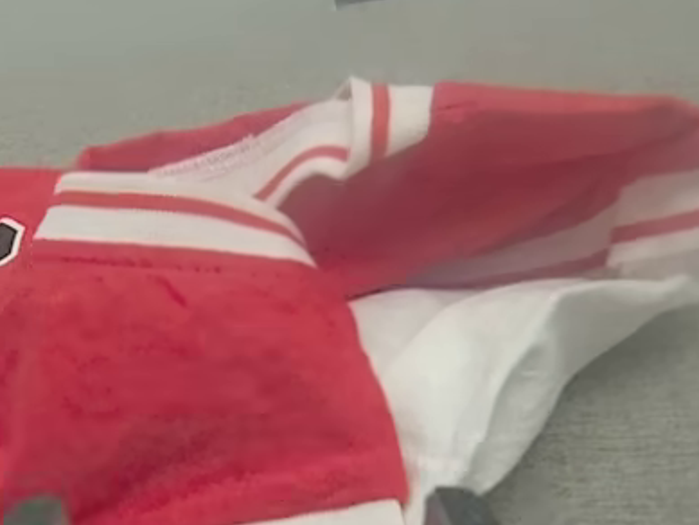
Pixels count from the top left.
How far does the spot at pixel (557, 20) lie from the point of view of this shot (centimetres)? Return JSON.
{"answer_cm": 37.3}
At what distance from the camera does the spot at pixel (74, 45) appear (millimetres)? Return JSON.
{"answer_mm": 770}
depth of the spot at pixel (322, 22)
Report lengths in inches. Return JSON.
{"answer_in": 16.6}
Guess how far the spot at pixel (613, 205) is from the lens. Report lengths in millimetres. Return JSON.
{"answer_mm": 199}
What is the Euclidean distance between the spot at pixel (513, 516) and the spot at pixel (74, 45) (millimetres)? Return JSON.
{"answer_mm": 687}
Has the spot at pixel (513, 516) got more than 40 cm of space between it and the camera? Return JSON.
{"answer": false}
